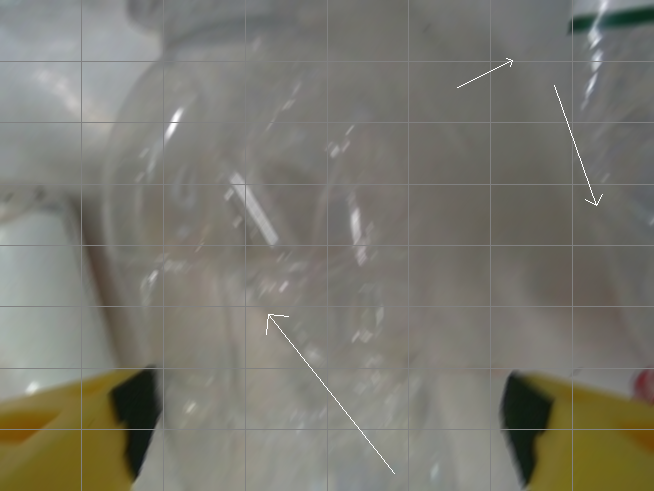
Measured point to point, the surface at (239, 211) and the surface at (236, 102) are 0.028 meters apart.
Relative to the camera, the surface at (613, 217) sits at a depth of 0.101 meters.
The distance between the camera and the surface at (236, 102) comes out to 0.103 meters.
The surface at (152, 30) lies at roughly 0.095 meters from the camera.
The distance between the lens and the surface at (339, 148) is 0.102 meters.
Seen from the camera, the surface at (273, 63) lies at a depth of 0.098 meters.
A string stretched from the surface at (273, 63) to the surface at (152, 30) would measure 0.029 meters.
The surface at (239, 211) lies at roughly 0.111 meters from the camera.
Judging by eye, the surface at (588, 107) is 0.092 meters from the camera.
